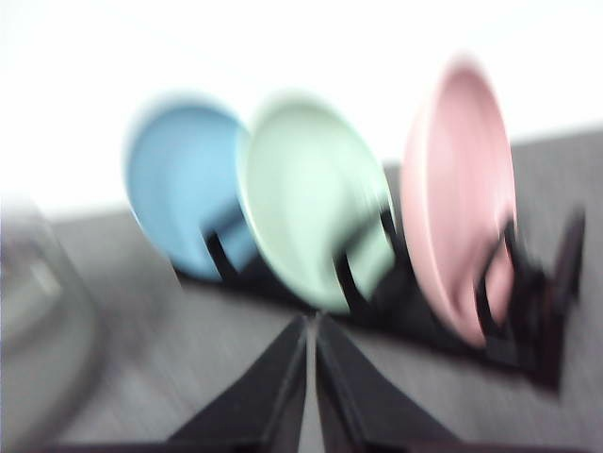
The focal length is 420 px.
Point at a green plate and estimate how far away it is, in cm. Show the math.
Position in the image: (313, 181)
Endpoints: (258, 124), (375, 283)
Span in pixels = sqrt((375 - 258)^2 + (283 - 124)^2) = 197 px
Actual span: about 18.5 cm
Depth = focal length * actual span / span in pixels = 420 * 18.5 / 197 = 39.4 cm
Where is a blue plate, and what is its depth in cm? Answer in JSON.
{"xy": [181, 162], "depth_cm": 49.8}
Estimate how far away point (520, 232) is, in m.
0.477
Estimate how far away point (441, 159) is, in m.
0.344
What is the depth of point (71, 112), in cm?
76.8
